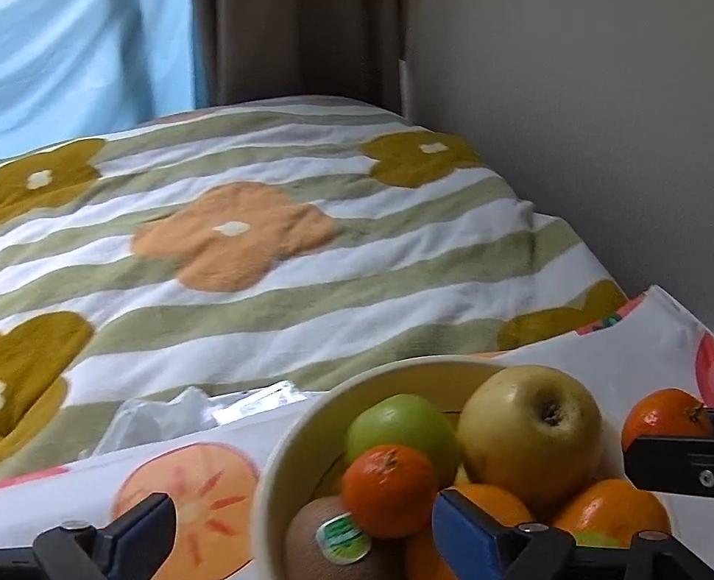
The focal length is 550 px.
Along the camera's viewing axis, the point at (656, 42) is 71 cm out.
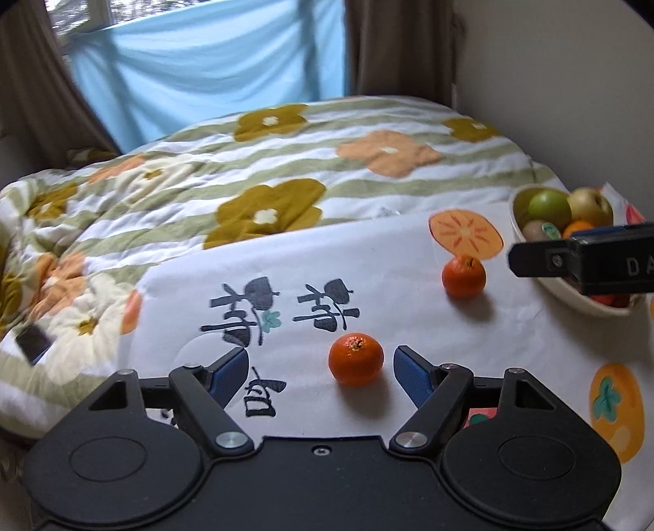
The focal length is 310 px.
Along the camera's viewing axis, the point at (422, 474) is 5 cm out.
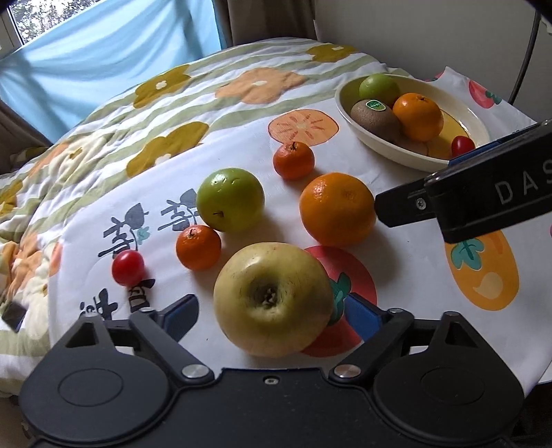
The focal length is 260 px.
Along the camera's viewing axis, the point at (62, 132) is 104 cm out.
